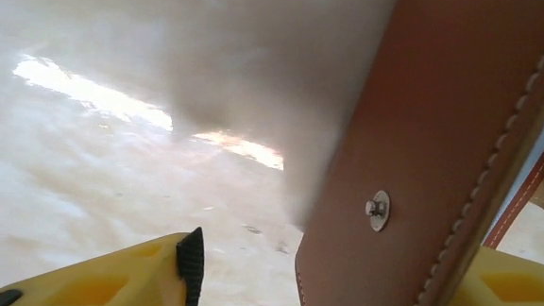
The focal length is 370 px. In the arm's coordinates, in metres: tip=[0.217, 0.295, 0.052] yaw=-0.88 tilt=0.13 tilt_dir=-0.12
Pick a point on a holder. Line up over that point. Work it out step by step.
Holder: pixel (453, 116)
Spot straight below the gripper: (291, 163)
Offset right in the image ≈ 0.028 m
Offset up in the image ≈ 0.040 m
Image right, in the arm's axes = (cos(yaw), sin(yaw)) = (cos(-0.88), sin(-0.88)) = (0.637, -0.771)
Image up, in the arm's axes = (-sin(yaw), cos(yaw)) = (0.771, 0.637)
Move = offset right × image right + offset up × image up = 0.028 × (0.637, -0.771) + 0.040 × (0.771, 0.637) = (0.049, 0.004) m
Goal = tip + move = (0.217, 0.295) + (0.049, 0.004) = (0.266, 0.299) m
Distance to move = √(0.049² + 0.004²) = 0.049 m
Already lined up (within 0.02 m)? 0.049 ≥ 0.02, so no
